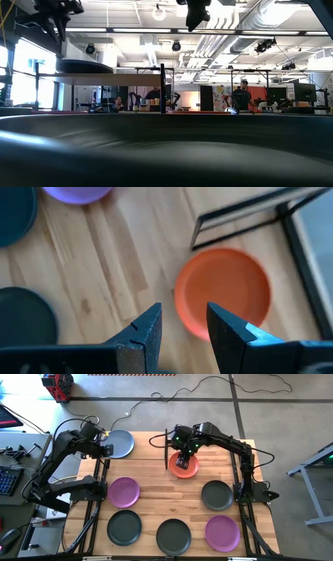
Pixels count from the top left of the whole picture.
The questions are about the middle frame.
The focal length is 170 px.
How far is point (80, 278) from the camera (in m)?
0.39
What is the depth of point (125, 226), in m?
0.38
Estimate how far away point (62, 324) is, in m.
0.39
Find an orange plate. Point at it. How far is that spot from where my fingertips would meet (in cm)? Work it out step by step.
Where the fingertips would meet: at (186, 309), depth ≈ 10.9 cm
Orange plate: at (223, 291), depth ≈ 36.9 cm
Forward = object depth − fingertip depth = 36.9 − 10.9 = 26.0 cm
Right of the fingertips ≈ 10.8 cm
Down from the fingertips ≈ 0.4 cm
Total distance = √(forward² + right² + down²) = √(26.0² + 10.8² + 0.4²) = 28.2 cm
